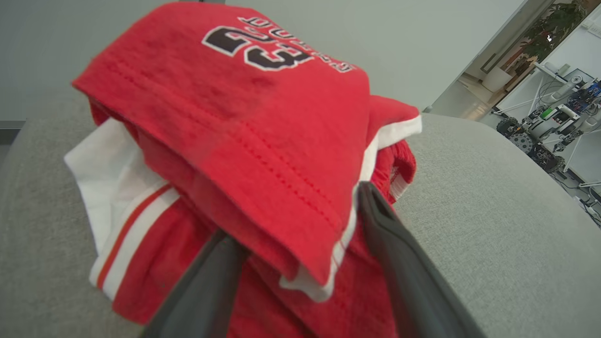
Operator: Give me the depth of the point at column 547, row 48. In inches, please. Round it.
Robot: About 127 in.
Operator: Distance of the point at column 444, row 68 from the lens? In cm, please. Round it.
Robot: About 88 cm.
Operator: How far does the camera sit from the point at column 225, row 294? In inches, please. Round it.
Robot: About 3 in.
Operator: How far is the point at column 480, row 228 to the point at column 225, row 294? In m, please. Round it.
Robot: About 0.30 m.
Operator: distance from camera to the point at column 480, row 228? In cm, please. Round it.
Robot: About 26 cm.
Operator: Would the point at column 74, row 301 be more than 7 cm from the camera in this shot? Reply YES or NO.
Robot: YES.
